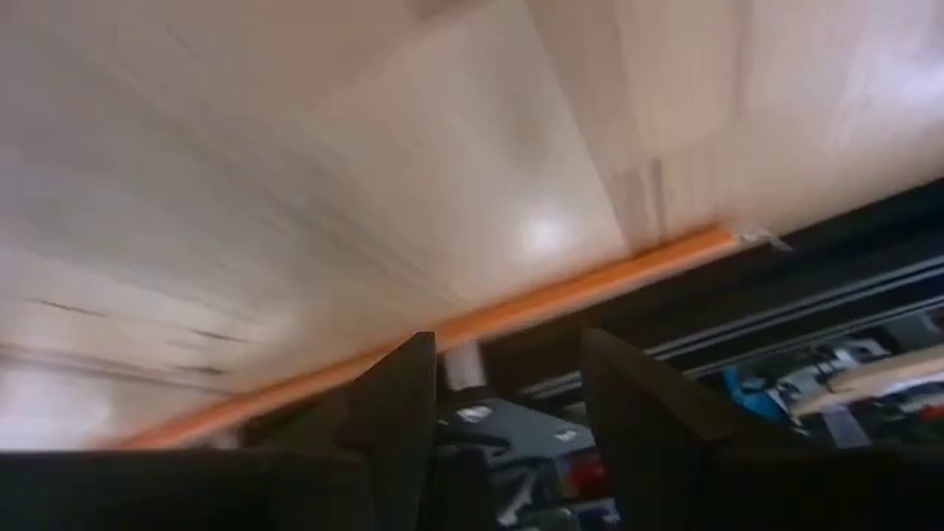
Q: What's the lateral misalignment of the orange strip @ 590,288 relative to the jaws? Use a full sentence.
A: The TCP must translate sideways to align with the orange strip @ 590,288, by 2.6 centimetres to the right.
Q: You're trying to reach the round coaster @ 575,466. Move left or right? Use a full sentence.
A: I don't see a round coaster.
